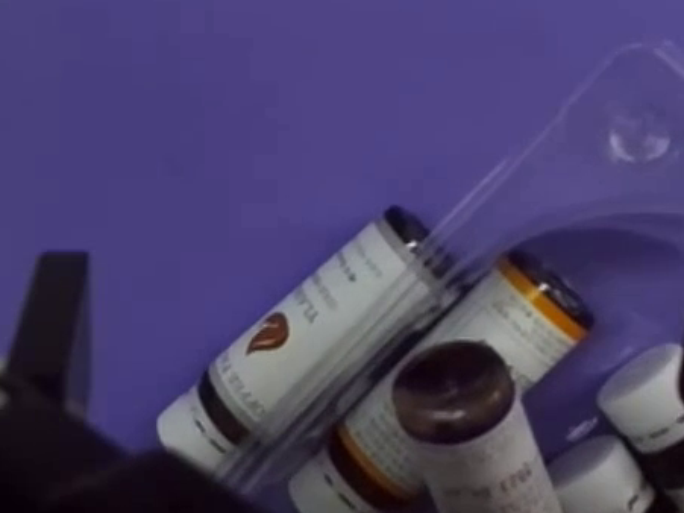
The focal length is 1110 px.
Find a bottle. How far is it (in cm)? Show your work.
Location: (454, 392)
Endpoints: (421, 471), (529, 431)
Size in the image = sqrt((529 - 421)^2 + (471 - 431)^2) = 115 px
True size ≈ 2.3 cm
Depth = focal length * true size / size in the image = 1110 * 2.3 / 115 = 22.2 cm
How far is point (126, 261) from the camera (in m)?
0.283
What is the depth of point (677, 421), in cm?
23.6
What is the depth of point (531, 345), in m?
0.239
